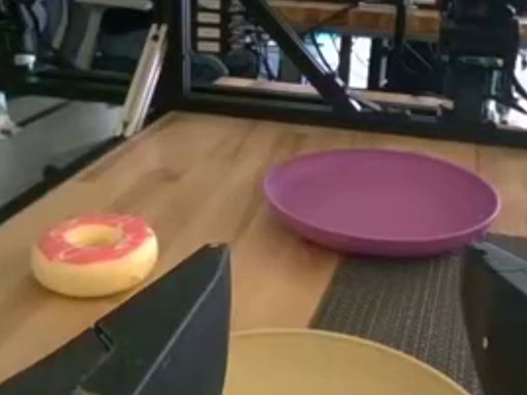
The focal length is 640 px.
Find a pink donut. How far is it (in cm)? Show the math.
Position in the image: (93, 254)
Edges: (32, 256), (158, 256)
Size in pixels = 158 − 32 = 126 px
Physical size ≈ 8.1 cm
Distance from the camera = focal length × physical size ÷ size in pixels = 640 × 8.1 ÷ 126 = 41.1 cm
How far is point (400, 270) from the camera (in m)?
0.460
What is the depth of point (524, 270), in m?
0.093
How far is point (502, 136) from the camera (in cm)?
73.1
